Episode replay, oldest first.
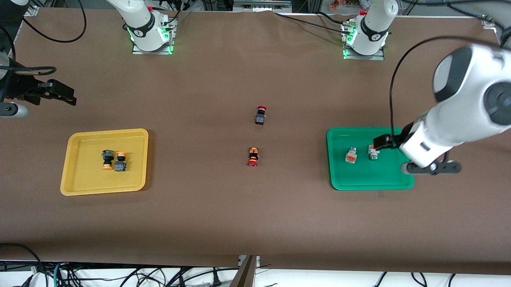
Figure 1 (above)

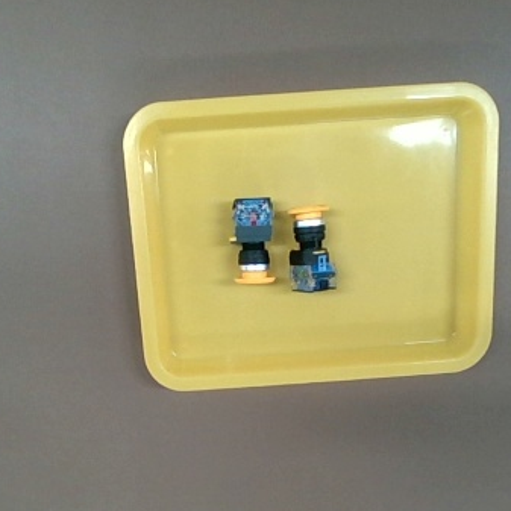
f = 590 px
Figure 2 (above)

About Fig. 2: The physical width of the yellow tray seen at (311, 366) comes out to 0.332 m.
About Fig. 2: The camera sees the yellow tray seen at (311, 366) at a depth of 0.571 m.
